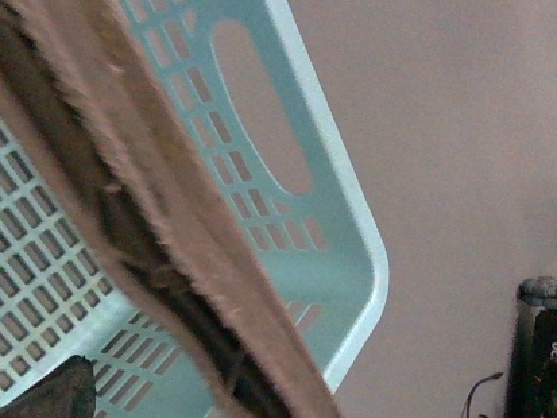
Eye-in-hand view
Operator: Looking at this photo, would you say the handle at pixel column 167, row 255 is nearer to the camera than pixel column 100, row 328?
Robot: yes
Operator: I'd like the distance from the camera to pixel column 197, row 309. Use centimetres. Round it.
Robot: 8 cm
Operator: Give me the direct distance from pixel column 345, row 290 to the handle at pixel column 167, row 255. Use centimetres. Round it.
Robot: 27 cm
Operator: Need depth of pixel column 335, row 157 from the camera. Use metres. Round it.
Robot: 0.31 m
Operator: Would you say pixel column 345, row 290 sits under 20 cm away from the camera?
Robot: no
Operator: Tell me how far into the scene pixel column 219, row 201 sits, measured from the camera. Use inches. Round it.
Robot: 4 in
